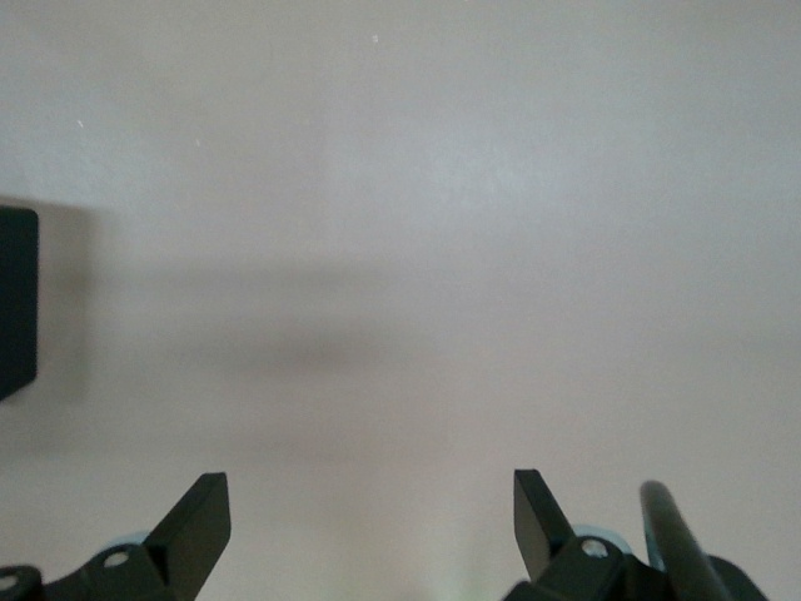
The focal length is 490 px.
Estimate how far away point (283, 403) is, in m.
0.636
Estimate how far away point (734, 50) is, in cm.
55.6
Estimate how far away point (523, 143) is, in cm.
57.4
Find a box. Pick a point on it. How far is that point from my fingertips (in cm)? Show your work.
Where the fingertips would meet: pixel (371, 478), depth ≈ 16.4 cm
Box: pixel (14, 302), depth ≈ 55.5 cm
Forward = object depth - fingertip depth = 55.5 - 16.4 = 39.1 cm
Right of the fingertips ≈ -44.0 cm
Down from the fingertips ≈ -6.0 cm
Distance = √(forward² + right² + down²) = √(39.1² + (-44.0)² + (-6.0)²) = 59.2 cm
